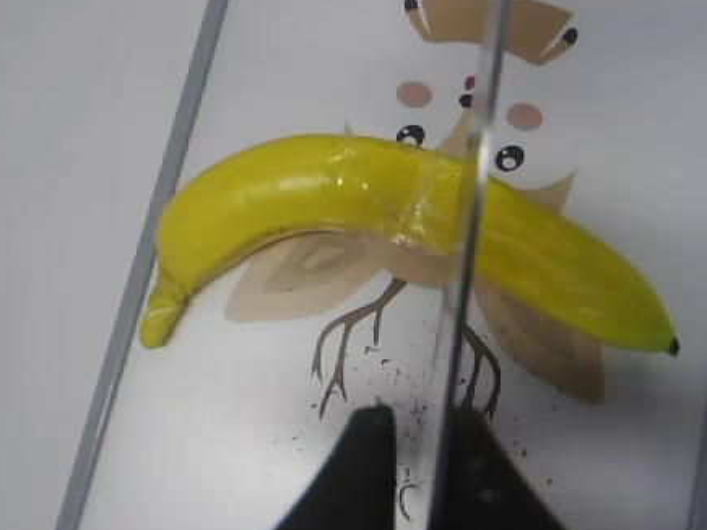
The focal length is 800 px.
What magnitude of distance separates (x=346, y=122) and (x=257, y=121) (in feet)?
0.11

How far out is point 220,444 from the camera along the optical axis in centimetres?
29.3

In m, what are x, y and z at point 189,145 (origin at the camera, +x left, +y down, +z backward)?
(0.062, -0.046, -0.309)

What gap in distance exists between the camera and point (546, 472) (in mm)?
281

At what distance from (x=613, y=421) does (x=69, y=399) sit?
0.20 meters

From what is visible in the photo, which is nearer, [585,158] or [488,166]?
[488,166]

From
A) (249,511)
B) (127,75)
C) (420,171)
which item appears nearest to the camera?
(420,171)

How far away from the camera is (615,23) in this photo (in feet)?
0.98

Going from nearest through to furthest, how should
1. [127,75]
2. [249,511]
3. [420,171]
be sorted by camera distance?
[420,171]
[249,511]
[127,75]

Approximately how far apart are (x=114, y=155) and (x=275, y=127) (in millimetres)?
64

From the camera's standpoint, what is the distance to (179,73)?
0.32 meters

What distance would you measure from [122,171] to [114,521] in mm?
129

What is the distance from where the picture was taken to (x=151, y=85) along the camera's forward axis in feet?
1.04

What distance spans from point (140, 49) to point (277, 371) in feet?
0.45

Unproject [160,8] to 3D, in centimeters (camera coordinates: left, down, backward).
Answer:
(7.6, -10.0, -31.9)

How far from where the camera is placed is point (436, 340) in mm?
289

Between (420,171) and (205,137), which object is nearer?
(420,171)

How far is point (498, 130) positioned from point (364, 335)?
91 millimetres

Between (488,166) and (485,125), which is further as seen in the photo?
(485,125)

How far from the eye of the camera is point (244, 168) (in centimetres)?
27.2

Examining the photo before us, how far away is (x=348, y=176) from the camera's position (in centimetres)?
26.6

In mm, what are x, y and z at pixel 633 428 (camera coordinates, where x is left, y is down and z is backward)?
(-99, 58, -280)

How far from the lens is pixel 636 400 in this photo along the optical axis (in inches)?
11.05
